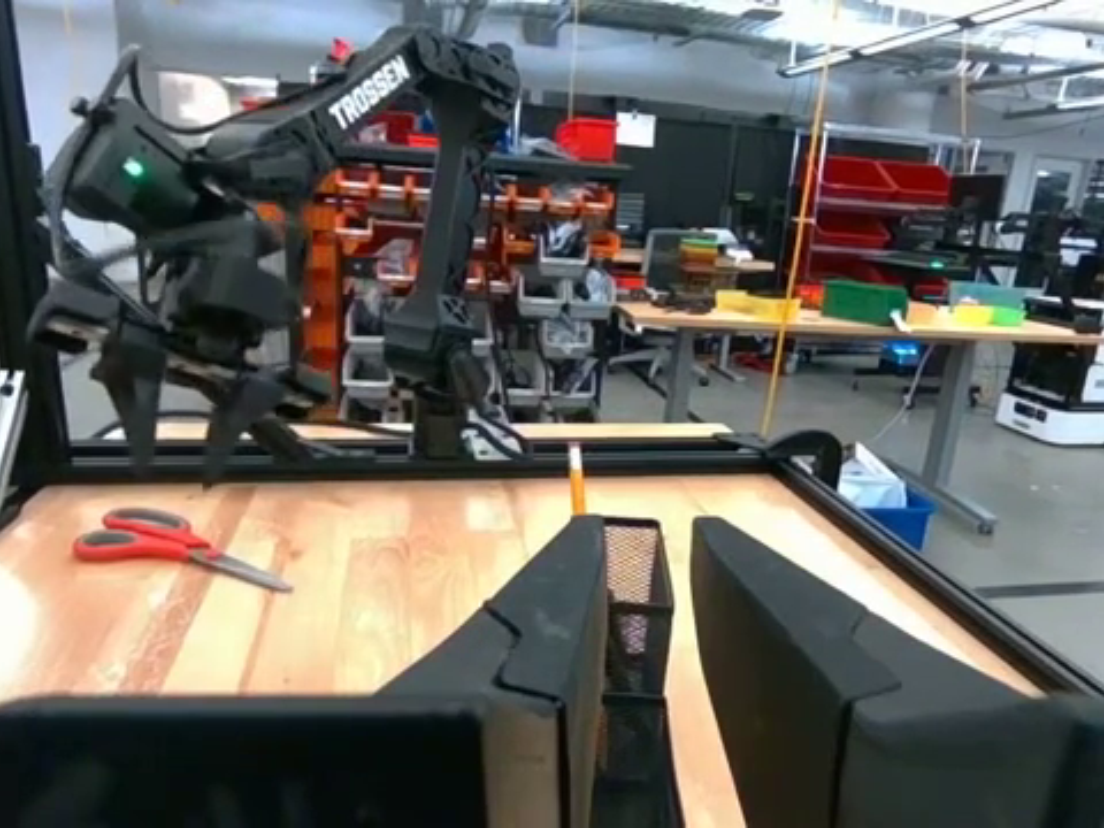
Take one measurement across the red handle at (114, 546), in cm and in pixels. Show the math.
Actual size ≈ 7.9 cm
Opposite edges: (74, 546), (185, 546)
Size in the image = 185 - 74 = 111 px
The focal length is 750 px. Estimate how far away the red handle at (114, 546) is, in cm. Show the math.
Distance = focal length * actual size / size in the image = 750 * 7.9 / 111 = 53.4 cm
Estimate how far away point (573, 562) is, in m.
0.09
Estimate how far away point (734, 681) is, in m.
0.09
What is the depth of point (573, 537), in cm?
9.7
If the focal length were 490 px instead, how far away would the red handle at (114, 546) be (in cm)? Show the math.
Distance = focal length * actual size / size in the image = 490 * 7.9 / 111 = 34.9 cm
